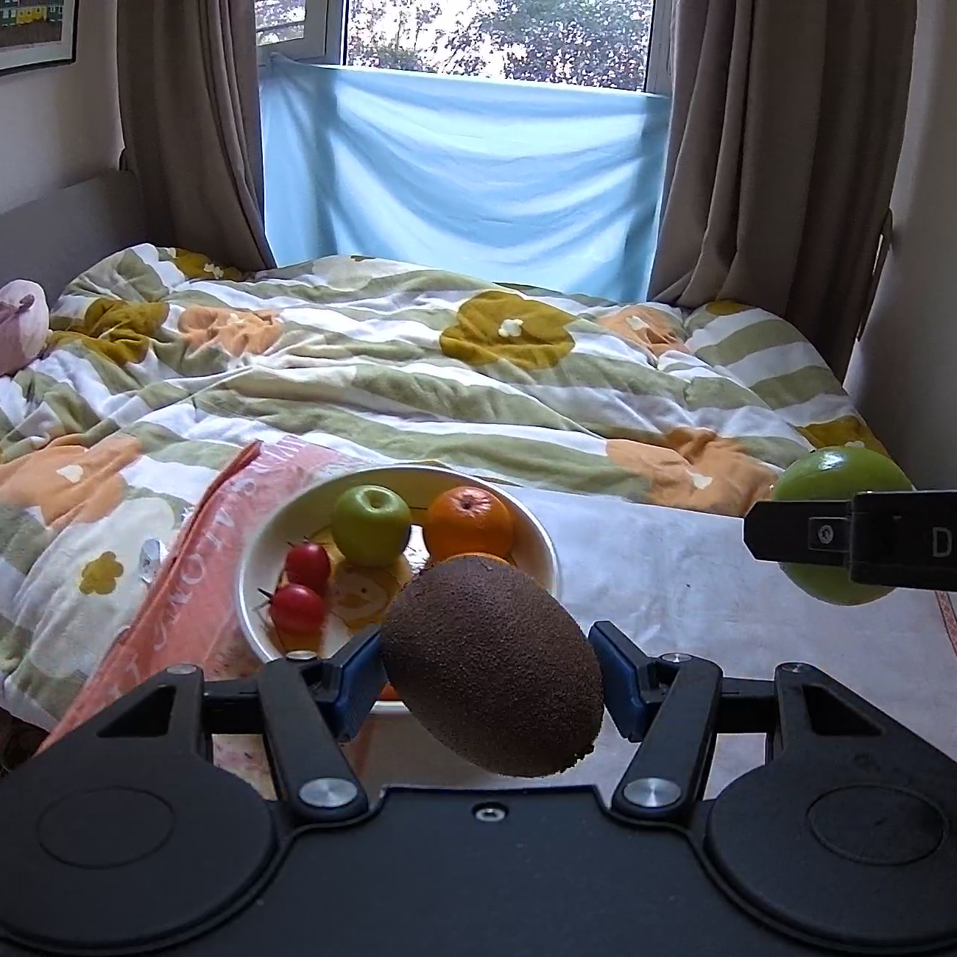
To centre the white cloth @ <720, 575>, which direction would be productive to pan, left or right? -> right
Of the green apple and the brown kiwi, is the brown kiwi the one that isn't nearer the camera? -> no
